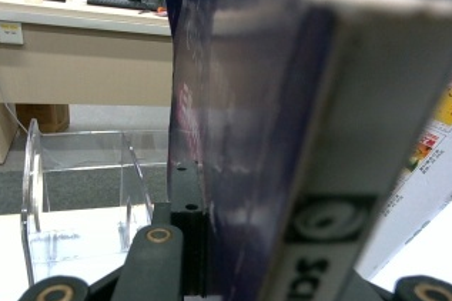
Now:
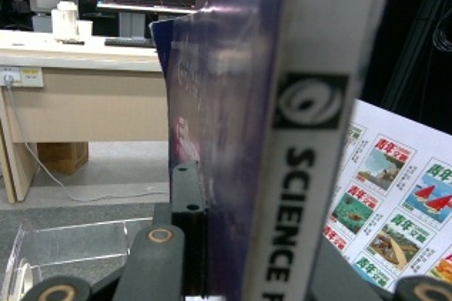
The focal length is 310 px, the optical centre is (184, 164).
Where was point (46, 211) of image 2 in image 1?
hidden
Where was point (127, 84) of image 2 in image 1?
[110, 45]
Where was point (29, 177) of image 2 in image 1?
[8, 140]
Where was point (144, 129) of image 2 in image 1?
[127, 92]
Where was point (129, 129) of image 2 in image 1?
[111, 92]
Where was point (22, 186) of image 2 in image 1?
[1, 148]
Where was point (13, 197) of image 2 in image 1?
out of view
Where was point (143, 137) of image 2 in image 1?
[126, 101]
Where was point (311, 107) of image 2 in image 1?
on the gripper
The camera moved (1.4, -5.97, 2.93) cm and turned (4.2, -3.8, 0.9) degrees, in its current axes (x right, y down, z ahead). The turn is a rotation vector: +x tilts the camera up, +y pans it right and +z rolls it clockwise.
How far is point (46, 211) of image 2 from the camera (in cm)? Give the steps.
In image 1: hidden, so can't triangulate
Estimated depth ≈ 149.7 cm
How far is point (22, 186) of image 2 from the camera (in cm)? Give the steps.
In image 1: (1, 148)
Lens distortion: small
Corrected for the turn = (1, 148) rotated by (-4.2, 3.8, -0.9) degrees = (28, 174)
Disparity in y = 174 - 186 = -12 px
Pixels from centre = 174 - 164 = 10 px
Depth = (focal length * move down - pixels from centre * move ahead) / disparity = (310 * (-5.97) - 10 * 2.93) / (-12) = (-1850.7 - 29.3) / (-12) = -1880 / (-12) = 156.7 cm
